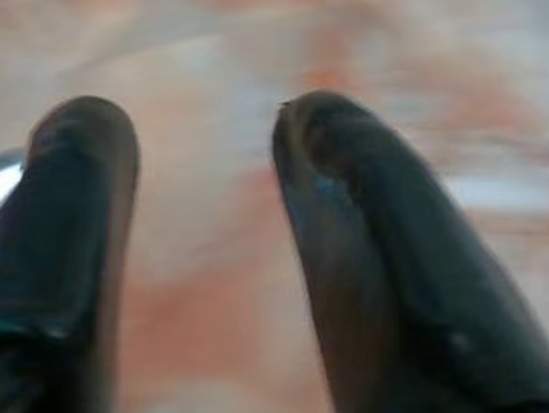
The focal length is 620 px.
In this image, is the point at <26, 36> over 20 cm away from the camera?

Yes

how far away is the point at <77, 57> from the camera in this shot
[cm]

29.4 cm

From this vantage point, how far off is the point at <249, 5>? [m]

0.366 m

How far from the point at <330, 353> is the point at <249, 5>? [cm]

31.1 cm

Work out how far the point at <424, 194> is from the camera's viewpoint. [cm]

7.4 cm

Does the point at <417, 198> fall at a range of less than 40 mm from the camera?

No

